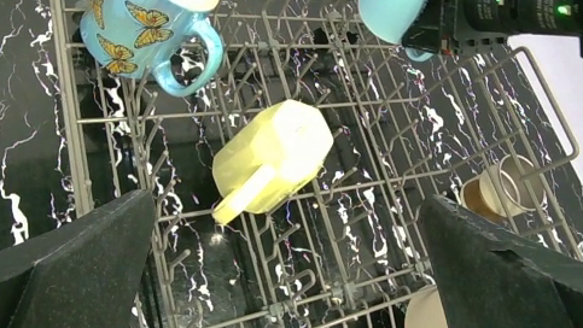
Query: From the viewpoint of someone looking back toward the camera, is the light blue mug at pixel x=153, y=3 on their left or right?
Result: Right.
Query: If I push the light blue mug from its right side, will it move away from the centre or toward the centre of the photo?
Result: Away from the centre.
